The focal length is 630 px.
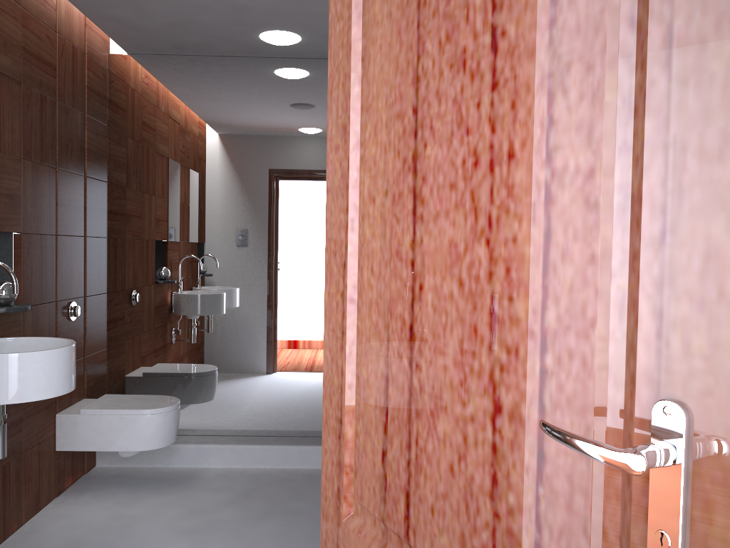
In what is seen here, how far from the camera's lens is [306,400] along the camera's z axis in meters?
3.69

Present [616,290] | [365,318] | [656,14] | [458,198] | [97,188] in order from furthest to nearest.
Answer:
[97,188] > [365,318] > [458,198] > [616,290] > [656,14]

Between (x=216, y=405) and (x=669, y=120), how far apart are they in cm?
353

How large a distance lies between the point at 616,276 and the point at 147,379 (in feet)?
11.6

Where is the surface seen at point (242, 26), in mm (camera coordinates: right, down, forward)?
(-608, -1226, 3128)

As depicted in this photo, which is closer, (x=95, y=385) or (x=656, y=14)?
(x=656, y=14)

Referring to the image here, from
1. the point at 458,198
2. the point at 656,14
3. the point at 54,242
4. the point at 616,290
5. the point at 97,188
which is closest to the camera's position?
the point at 656,14

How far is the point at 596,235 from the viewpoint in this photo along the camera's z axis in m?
0.50

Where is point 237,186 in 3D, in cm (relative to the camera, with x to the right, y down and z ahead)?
(-74, -50, 364)

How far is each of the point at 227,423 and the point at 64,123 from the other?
1840 mm

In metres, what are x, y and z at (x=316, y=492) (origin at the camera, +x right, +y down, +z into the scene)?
(-0.25, 1.10, 3.19)

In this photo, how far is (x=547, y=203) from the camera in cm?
55

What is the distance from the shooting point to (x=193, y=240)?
3644 millimetres

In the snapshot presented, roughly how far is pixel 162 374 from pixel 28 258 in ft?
3.78

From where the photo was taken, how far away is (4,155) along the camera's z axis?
2.56 metres

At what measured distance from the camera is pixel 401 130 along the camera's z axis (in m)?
0.78

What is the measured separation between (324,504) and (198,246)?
285cm

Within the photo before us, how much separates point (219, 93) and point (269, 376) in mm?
1654

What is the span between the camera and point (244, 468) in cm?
352

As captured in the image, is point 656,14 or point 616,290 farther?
point 616,290

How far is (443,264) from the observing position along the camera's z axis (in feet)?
2.29

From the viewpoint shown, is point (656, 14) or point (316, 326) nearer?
point (656, 14)

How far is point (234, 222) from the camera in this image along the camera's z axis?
12.0 ft
